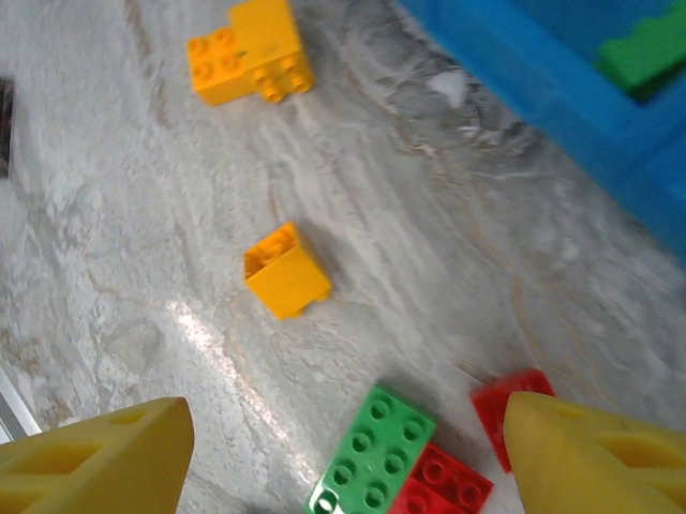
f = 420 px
Q1. Is the surface at (296, 297) located more distant from the camera compared to the surface at (90, 195)?
A. No
B. Yes
A1. A

Q2. Which one's nearer, the table located at (129, 214) or the surface at (283, 290)?
A. the table located at (129, 214)
B. the surface at (283, 290)
A2. B

Q3. Let me check the distance from the table located at (129, 214) to the surface at (90, 195).
A. 15 mm
B. 65 mm
C. 7 mm
D. 31 mm
A3. D

Q4. Quick sanity check: the surface at (541, 446) more than 200 mm out from the camera?
A. No
B. Yes
A4. A

Q5. Who is nearer to the camera, the surface at (346, 215) or the surface at (373, 446)?
A. the surface at (373, 446)
B. the surface at (346, 215)
A5. A

